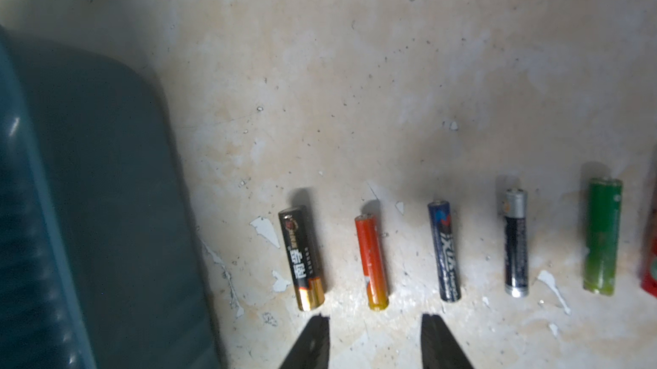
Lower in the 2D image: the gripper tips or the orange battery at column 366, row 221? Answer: In the 2D image, the gripper tips appear lower than the orange battery at column 366, row 221.
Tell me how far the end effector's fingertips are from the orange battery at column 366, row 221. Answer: 0.050 m from the fingertips.
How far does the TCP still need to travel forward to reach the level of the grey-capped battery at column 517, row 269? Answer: 0.029 m forward.
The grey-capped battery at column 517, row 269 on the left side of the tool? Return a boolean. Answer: false
